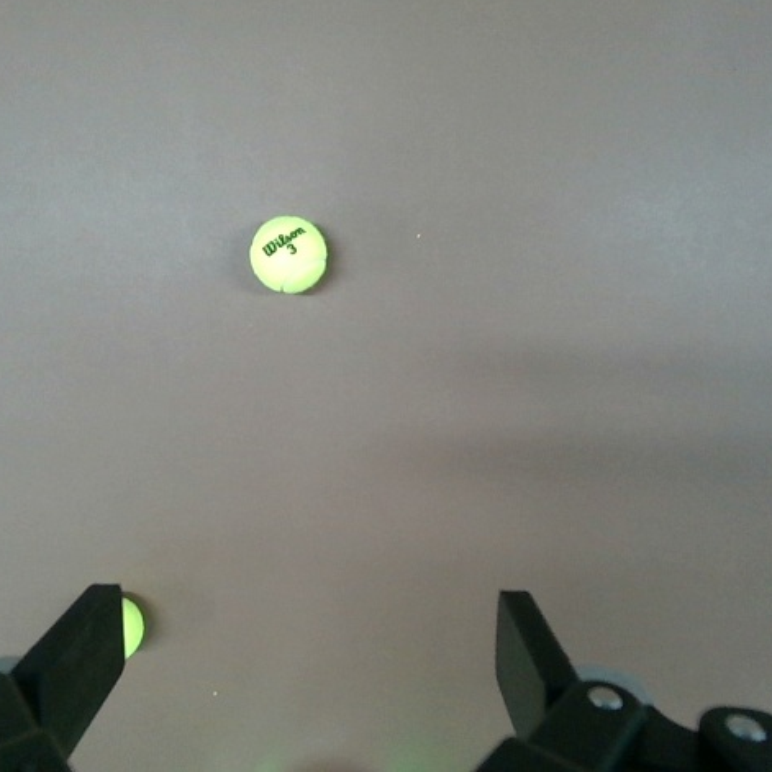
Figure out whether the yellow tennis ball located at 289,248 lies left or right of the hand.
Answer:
left
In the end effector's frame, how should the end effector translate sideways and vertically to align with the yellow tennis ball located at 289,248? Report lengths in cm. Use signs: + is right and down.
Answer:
-4.4, -14.7
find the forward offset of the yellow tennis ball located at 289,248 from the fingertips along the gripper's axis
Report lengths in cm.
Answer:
40.1
